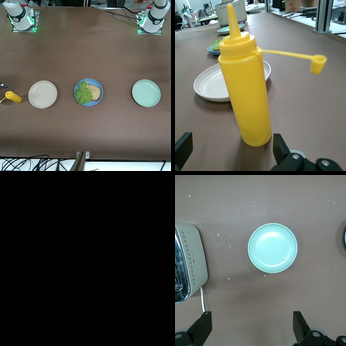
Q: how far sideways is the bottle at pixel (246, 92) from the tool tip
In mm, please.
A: About 14 mm to the right.
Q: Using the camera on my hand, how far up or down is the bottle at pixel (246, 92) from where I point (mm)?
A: Just 55 mm up.
